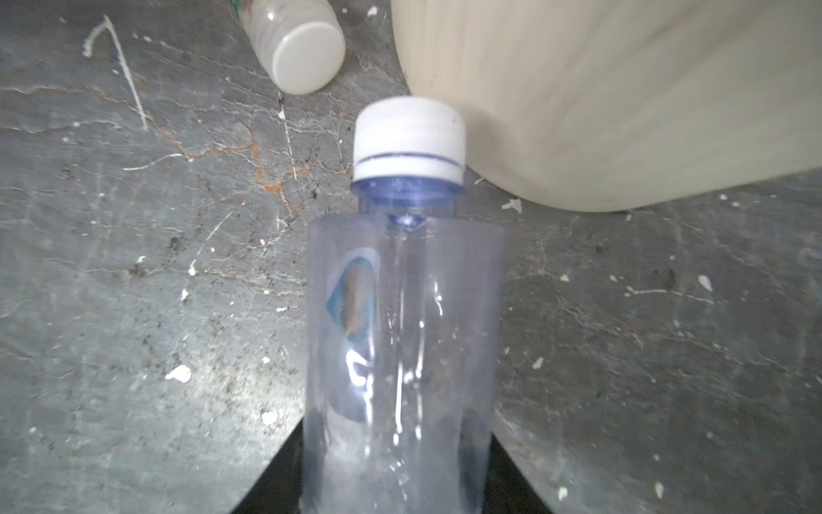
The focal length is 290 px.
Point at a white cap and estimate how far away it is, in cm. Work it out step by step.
Position in the image: (409, 132)
Opposite edges: (354, 137), (465, 141)
Span in pixels = √((465 − 354)² + (141 − 137)²) = 111 px
True span ≈ 2.9 cm
Depth = focal length × true span / span in pixels = 290 × 2.9 / 111 = 7.6 cm
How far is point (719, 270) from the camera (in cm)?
15.8
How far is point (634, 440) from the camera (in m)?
0.151
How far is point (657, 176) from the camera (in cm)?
9.8
